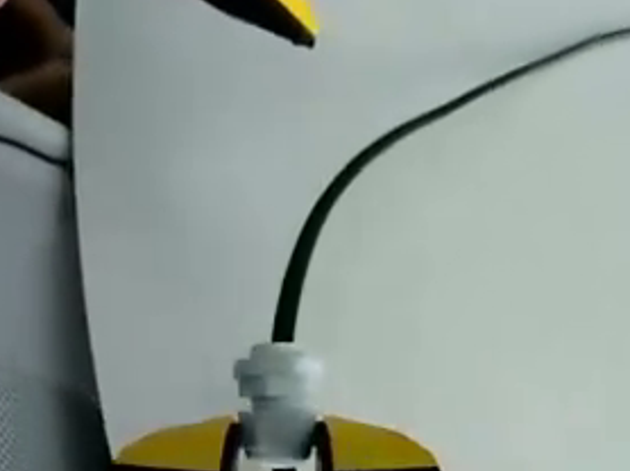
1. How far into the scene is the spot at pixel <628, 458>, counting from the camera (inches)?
7.4
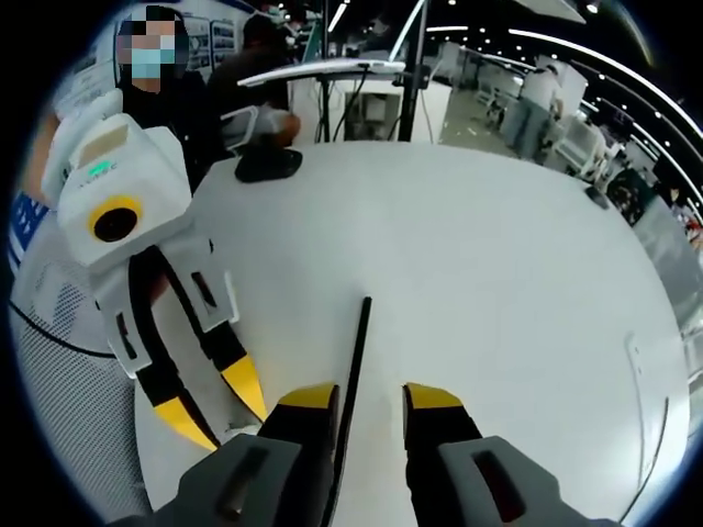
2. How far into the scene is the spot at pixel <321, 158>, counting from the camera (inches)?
12.5
